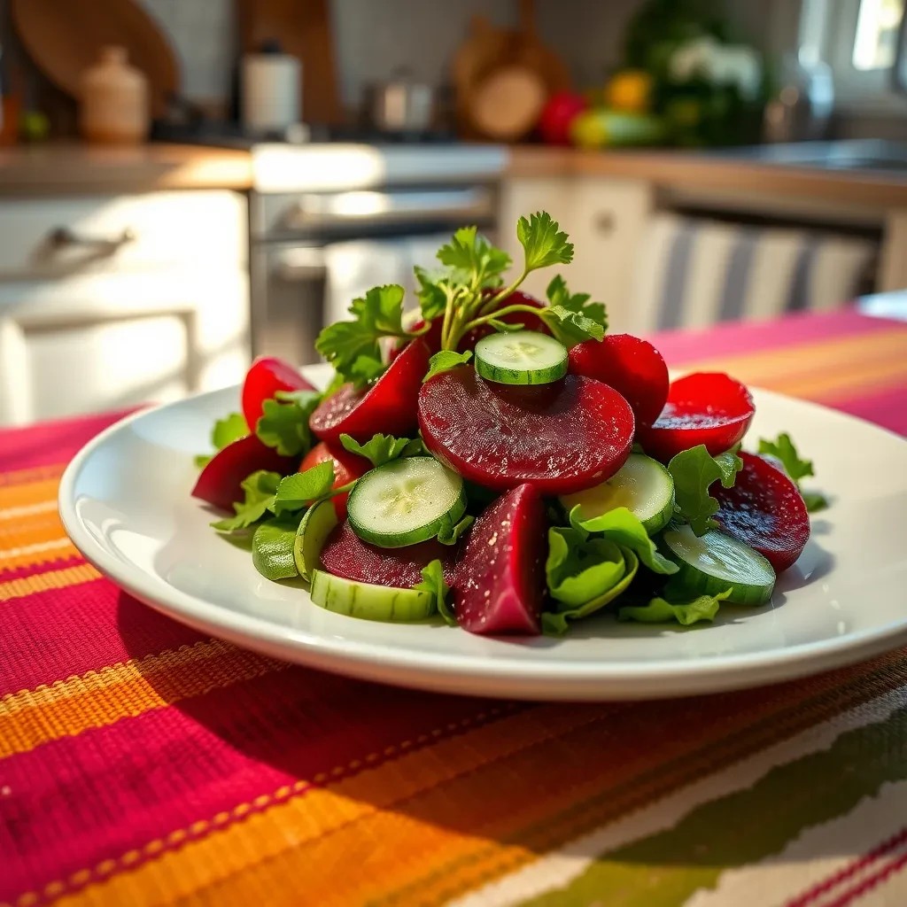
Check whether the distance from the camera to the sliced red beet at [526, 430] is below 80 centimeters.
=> yes
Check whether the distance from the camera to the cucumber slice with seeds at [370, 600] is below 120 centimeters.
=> yes
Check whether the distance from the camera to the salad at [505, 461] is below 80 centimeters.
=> yes
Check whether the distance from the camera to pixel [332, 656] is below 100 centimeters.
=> yes
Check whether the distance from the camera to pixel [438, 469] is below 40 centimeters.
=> no
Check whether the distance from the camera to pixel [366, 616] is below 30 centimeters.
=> no
